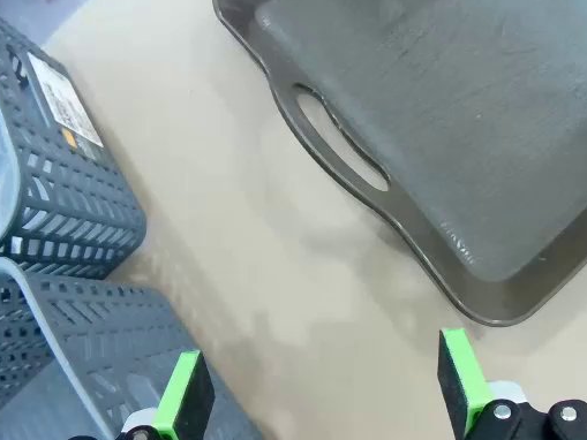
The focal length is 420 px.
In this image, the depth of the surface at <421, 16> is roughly 9.8 in.
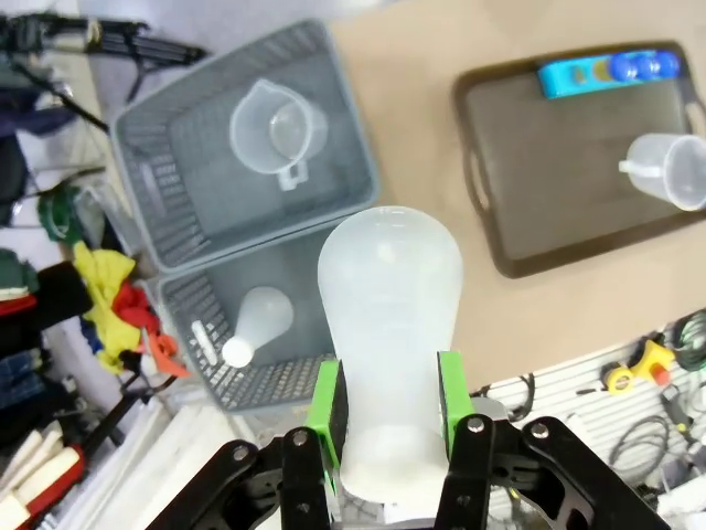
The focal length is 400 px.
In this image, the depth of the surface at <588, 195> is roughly 19.6 in.
